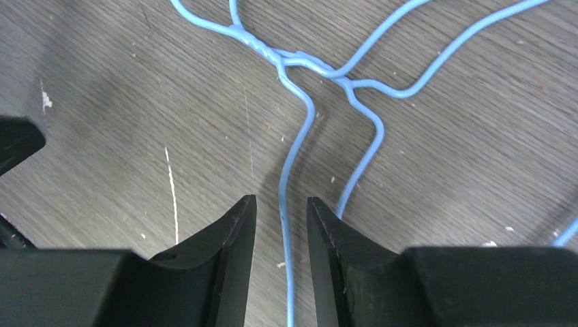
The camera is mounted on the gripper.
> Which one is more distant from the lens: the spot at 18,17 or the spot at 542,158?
spot at 18,17
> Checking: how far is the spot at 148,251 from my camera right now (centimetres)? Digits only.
19.1
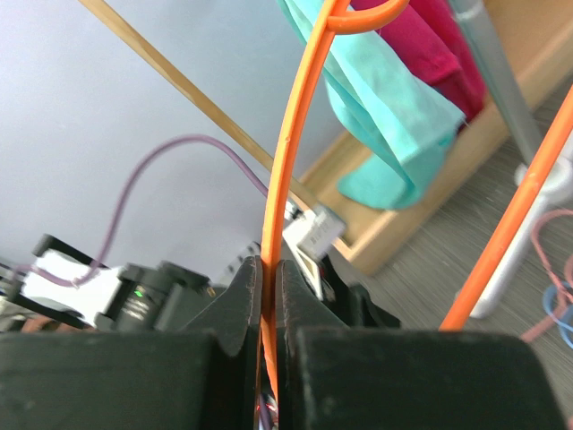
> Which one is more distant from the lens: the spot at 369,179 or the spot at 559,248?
spot at 369,179
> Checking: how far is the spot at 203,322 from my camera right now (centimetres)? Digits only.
8.4
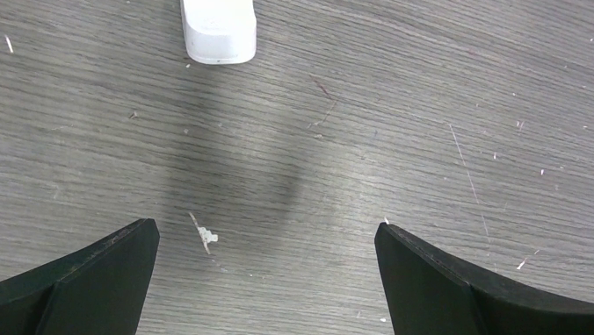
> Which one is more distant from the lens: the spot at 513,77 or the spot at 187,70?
spot at 513,77
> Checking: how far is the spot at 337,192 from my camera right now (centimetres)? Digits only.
20.2
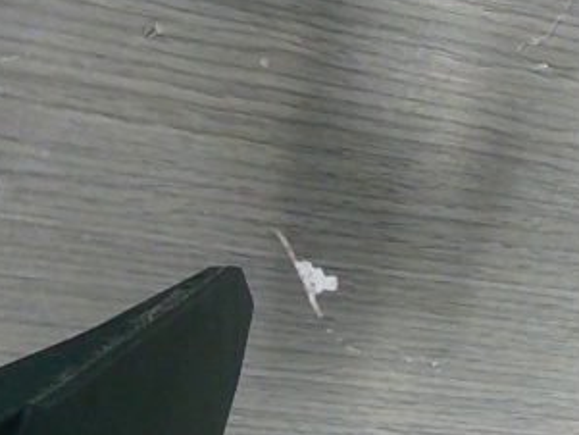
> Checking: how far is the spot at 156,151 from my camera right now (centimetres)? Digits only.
20.3
